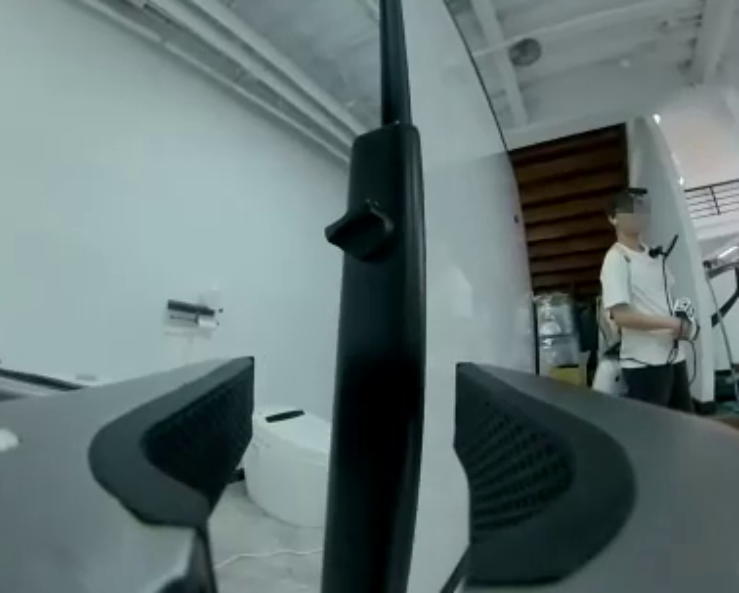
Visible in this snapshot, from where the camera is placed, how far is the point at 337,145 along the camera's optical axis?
2242 millimetres

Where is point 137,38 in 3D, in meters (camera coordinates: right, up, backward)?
(-1.325, 1.365, -0.952)

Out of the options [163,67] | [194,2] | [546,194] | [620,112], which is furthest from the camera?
[546,194]

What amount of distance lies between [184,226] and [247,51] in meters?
1.104

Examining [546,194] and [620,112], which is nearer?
[620,112]

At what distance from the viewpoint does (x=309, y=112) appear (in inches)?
68.87

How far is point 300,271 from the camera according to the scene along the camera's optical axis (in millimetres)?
2055

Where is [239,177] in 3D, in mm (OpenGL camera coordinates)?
(-817, 717, -1623)

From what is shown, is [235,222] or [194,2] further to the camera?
[235,222]

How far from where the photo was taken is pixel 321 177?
2282 mm

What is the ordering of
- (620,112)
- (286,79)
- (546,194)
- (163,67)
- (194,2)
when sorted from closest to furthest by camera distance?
(194,2)
(163,67)
(286,79)
(620,112)
(546,194)

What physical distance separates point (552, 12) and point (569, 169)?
164.5 cm

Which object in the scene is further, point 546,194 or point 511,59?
point 546,194

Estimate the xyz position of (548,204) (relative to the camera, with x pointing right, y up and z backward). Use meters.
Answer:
(1.992, 0.925, -2.869)

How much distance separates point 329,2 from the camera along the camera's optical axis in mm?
1136

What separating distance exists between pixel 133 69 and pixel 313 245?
165.3cm

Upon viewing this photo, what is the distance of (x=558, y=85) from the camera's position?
1.697 m

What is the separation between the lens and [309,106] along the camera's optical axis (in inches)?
67.87

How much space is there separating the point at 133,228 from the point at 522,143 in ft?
9.629

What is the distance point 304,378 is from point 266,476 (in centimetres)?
77.2

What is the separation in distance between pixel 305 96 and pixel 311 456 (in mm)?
2113

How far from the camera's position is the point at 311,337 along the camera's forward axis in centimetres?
213.0

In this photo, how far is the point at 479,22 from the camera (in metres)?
1.114
